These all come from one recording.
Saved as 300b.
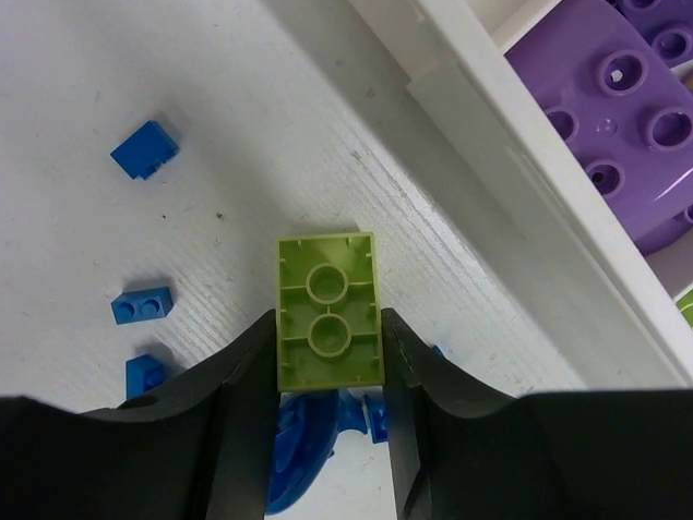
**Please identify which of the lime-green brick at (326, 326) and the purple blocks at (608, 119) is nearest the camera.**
the purple blocks

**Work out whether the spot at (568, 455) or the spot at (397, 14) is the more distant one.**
the spot at (397, 14)

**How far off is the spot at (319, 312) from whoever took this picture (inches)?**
5.3 inches

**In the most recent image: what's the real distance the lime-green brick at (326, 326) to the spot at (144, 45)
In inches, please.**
3.9 inches

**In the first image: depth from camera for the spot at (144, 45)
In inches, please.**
5.0 inches

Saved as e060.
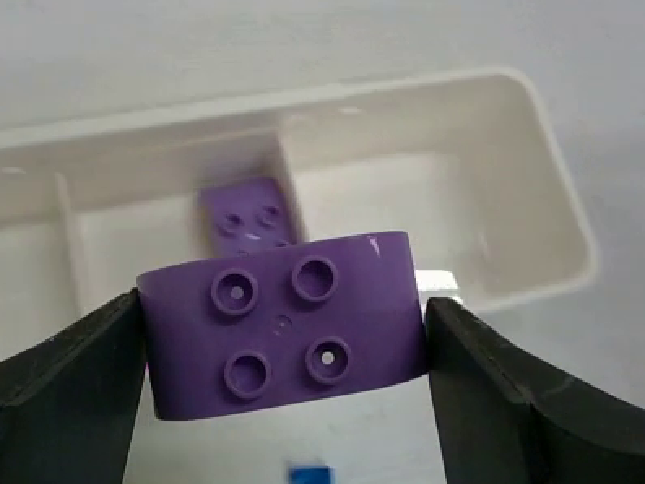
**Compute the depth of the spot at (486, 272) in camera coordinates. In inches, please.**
11.9 inches

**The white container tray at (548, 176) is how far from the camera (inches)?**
10.4 inches

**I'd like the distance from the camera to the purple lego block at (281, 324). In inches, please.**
5.1 inches

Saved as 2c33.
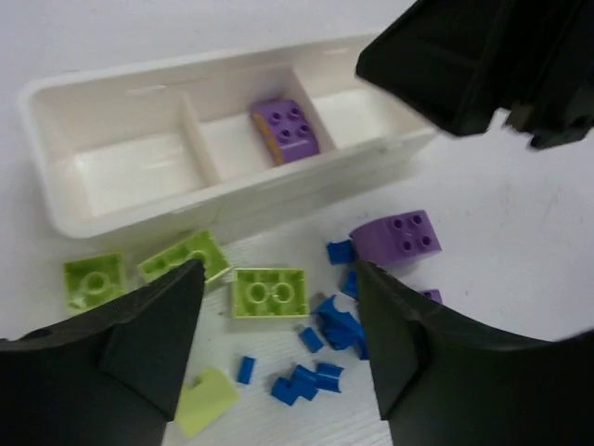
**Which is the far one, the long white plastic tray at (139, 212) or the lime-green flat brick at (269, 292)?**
the lime-green flat brick

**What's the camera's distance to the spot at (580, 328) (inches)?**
12.1 inches

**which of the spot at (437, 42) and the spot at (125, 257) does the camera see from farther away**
the spot at (125, 257)

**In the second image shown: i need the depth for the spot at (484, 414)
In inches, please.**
3.9 inches

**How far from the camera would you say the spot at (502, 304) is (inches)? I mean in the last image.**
11.6 inches

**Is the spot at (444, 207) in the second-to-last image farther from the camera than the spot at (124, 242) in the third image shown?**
yep

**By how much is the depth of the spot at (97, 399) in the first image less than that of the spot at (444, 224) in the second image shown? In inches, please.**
6.0 inches

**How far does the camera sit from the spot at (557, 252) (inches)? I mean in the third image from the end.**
5.0 inches

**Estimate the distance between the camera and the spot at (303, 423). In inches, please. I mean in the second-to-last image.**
10.4 inches

